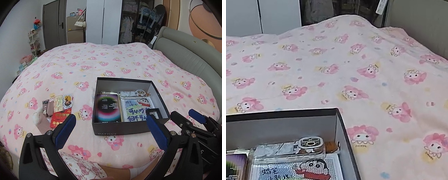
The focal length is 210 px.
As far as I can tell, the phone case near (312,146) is 390 mm from the camera.
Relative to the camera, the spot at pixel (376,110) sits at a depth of 582 mm.
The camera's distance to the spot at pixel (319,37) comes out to 1166 mm.
